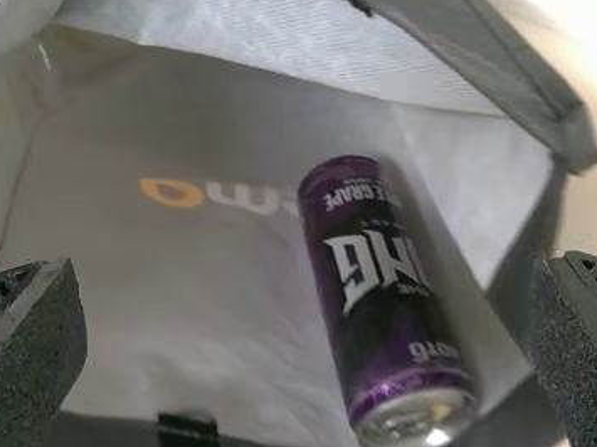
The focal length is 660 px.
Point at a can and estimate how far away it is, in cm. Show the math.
Position in the image: (384, 294)
Opposite edges: (327, 329), (428, 284)
Size in pixels = sqrt((428 - 327)^2 + (329 - 284)^2) = 111 px
True size: about 5.2 cm
Distance from the camera = focal length * true size / size in pixels = 660 * 5.2 / 111 = 30.9 cm
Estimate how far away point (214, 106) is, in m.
0.46
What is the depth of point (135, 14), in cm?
23.4
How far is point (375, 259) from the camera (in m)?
0.31
